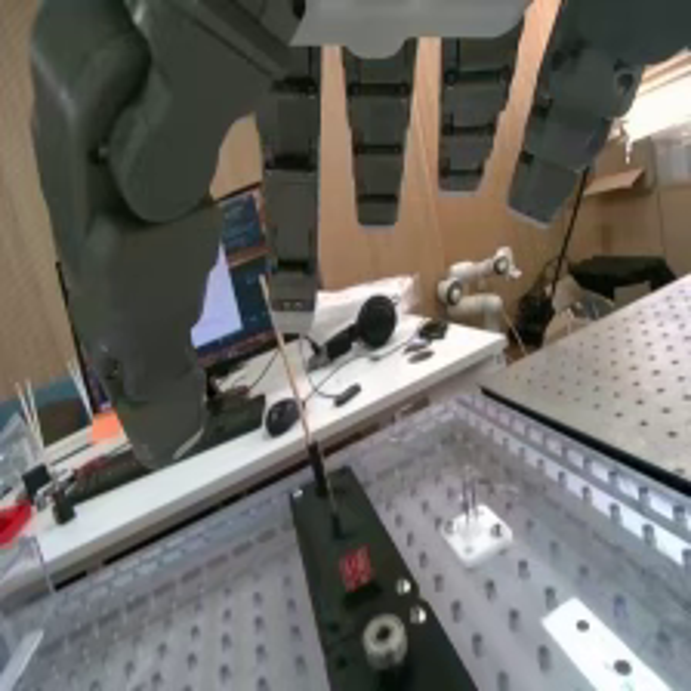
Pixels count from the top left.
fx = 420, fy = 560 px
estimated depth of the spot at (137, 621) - 349mm
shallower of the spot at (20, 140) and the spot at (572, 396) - the spot at (572, 396)
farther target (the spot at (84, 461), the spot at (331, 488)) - the spot at (84, 461)
